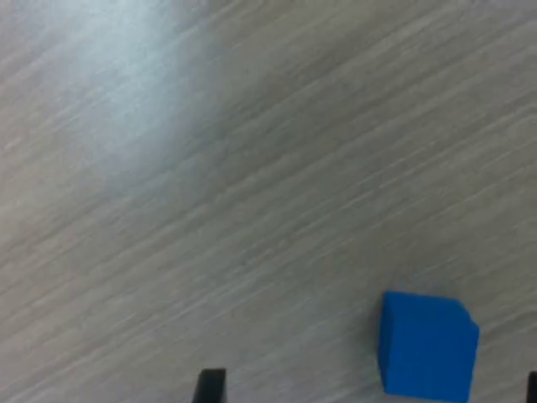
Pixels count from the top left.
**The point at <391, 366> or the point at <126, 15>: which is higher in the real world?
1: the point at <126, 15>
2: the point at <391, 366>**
2

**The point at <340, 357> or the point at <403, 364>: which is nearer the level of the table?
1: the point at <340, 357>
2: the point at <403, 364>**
1

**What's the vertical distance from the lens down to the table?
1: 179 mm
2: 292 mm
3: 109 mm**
1

